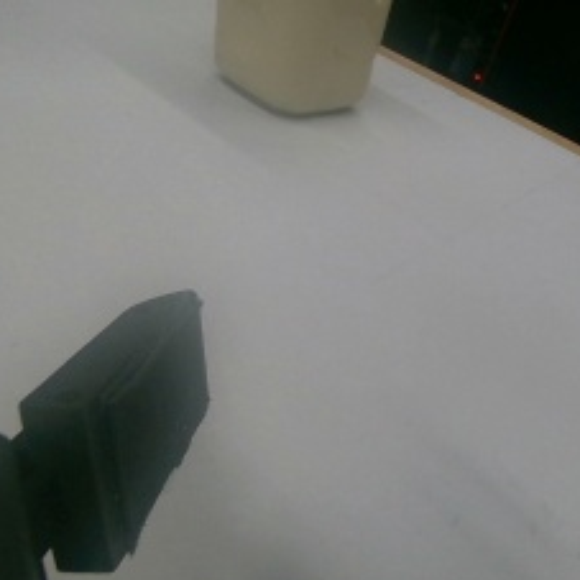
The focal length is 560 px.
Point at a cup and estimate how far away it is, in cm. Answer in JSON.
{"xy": [300, 49], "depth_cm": 30.4}
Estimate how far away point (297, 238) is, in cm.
23.7
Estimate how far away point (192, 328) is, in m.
0.091
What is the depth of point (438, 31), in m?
1.724
